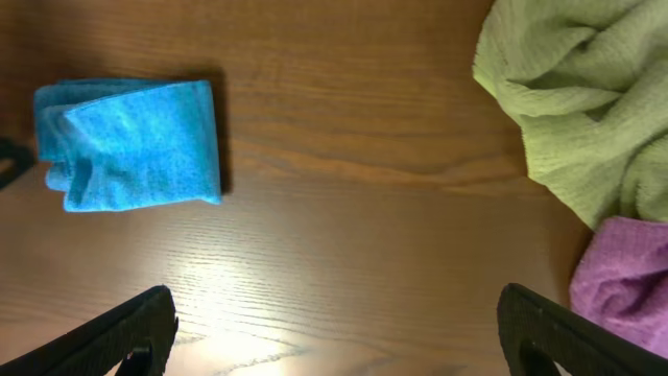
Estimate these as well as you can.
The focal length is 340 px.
> The green cloth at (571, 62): left or right of the hand?
right
> Depth of the green cloth from the viewer?
~28.8 centimeters
> up or down, gripper frame, gripper line to the green cloth, how far
up 4.9 centimeters
